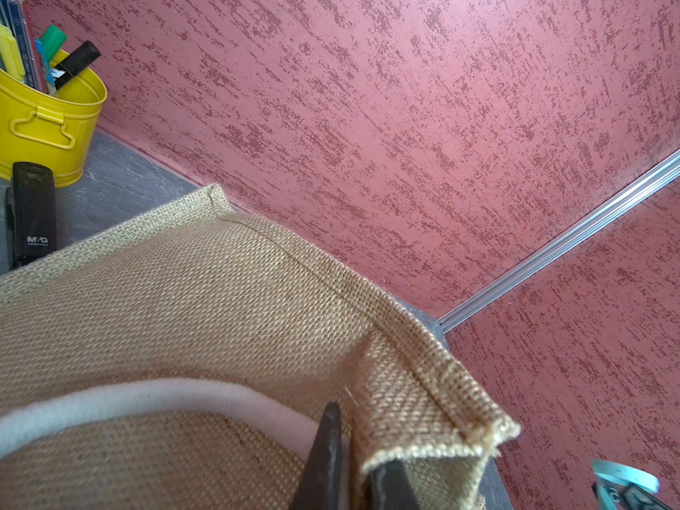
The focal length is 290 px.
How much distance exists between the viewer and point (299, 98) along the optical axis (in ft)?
1.554

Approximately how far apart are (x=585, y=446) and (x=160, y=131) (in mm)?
997

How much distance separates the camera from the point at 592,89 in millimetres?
506

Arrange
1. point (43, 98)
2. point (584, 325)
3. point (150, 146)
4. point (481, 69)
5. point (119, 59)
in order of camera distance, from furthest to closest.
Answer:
point (584, 325), point (150, 146), point (481, 69), point (119, 59), point (43, 98)

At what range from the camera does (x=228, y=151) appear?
521 millimetres

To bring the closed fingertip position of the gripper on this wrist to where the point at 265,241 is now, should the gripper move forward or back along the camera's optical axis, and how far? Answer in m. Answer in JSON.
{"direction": "forward", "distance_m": 0.082}

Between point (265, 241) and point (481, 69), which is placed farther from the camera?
point (481, 69)

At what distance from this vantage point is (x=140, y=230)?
0.184m

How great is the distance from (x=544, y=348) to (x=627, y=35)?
618 mm

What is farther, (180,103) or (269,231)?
(180,103)

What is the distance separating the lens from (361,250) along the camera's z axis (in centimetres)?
70.3

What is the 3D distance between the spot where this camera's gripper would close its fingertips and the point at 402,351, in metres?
0.028

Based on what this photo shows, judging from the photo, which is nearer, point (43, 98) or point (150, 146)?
point (43, 98)

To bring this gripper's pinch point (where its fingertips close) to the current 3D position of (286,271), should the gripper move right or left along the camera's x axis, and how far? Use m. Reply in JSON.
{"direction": "left", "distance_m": 0.032}

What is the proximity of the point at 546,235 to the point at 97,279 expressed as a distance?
2.971ft

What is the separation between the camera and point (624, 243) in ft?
2.168

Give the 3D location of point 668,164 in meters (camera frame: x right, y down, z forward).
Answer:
(0.761, -0.195, 0.629)

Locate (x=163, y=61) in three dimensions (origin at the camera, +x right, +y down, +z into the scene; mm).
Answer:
(-257, -265, 429)

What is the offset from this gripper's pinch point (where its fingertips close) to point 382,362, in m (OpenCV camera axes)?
(0.012, -0.015, 0.008)

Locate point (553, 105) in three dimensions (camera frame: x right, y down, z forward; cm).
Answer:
(40.0, -26.2, 51.7)

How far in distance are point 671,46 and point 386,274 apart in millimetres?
663

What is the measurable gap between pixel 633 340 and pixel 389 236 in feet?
1.827

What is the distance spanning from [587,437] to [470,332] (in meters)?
0.340

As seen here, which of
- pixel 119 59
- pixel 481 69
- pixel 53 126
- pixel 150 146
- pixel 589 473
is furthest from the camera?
pixel 589 473

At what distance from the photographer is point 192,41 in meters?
0.417

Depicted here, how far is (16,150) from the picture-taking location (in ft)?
1.009

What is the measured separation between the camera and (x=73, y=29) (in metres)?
0.400
